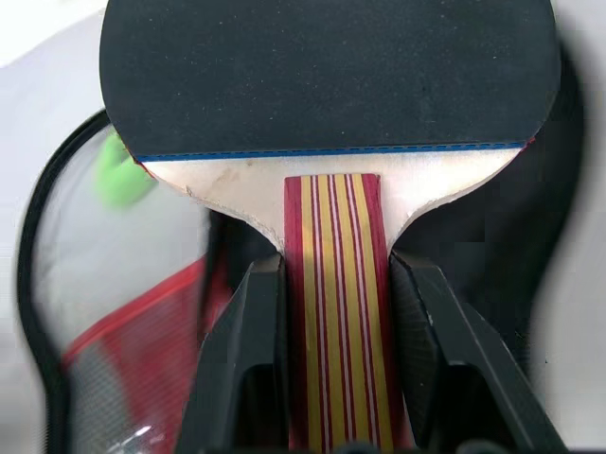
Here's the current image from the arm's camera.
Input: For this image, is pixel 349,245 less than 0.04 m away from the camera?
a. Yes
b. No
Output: b. No
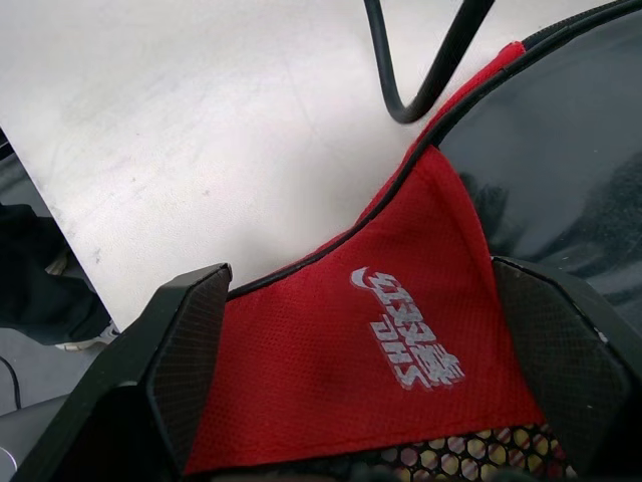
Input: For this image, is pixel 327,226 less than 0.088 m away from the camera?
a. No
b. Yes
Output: a. No
